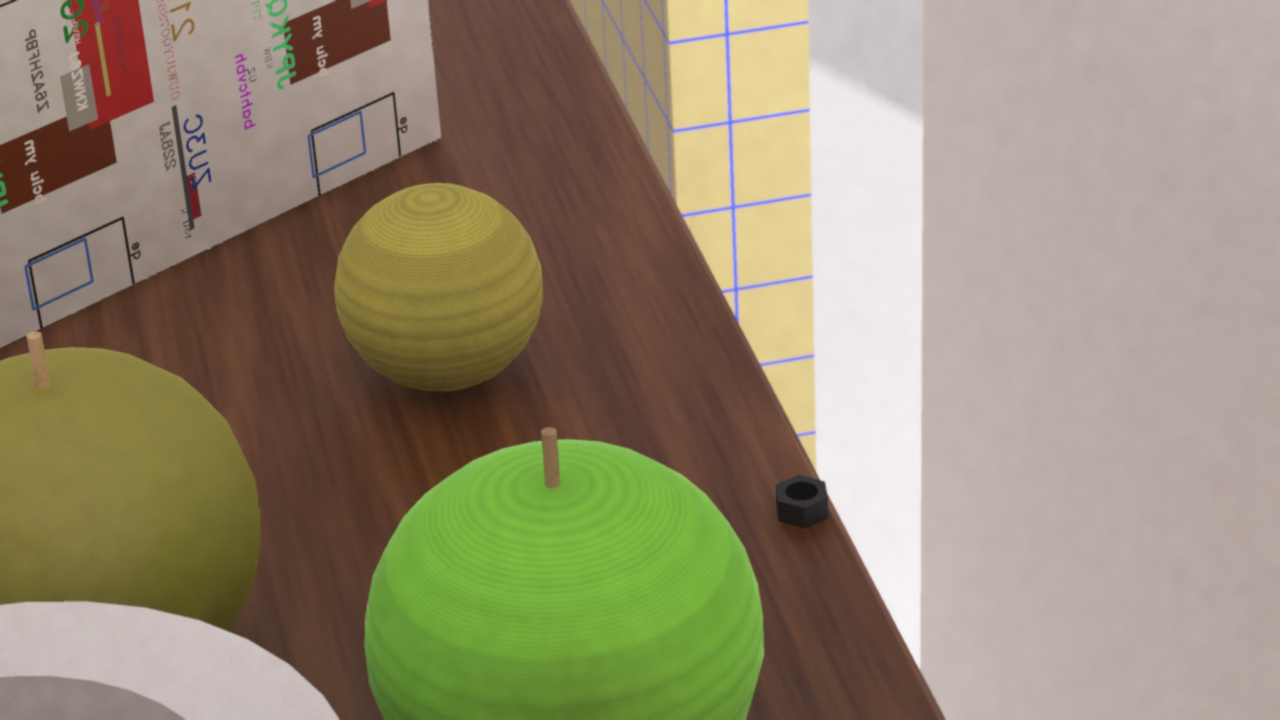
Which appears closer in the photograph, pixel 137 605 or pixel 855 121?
pixel 137 605

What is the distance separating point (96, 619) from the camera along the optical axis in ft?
1.524

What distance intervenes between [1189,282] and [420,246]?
554 millimetres

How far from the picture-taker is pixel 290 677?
1.475 feet

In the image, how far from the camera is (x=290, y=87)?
0.658 metres

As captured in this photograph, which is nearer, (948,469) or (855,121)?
(948,469)

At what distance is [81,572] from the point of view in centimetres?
48.3

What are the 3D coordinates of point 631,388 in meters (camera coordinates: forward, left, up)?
(0.602, 0.002, -0.006)

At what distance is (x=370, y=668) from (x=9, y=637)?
0.058 meters

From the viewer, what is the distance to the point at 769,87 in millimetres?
1734

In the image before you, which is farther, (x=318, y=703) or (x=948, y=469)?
(x=948, y=469)

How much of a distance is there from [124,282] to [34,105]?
0.052 meters

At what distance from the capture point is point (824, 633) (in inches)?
20.87

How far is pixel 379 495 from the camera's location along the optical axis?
574 mm

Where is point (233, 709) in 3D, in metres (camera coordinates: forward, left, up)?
(0.444, 0.062, -0.053)

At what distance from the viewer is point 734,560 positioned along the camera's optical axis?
472 millimetres

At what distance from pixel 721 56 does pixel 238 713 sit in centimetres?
129.8
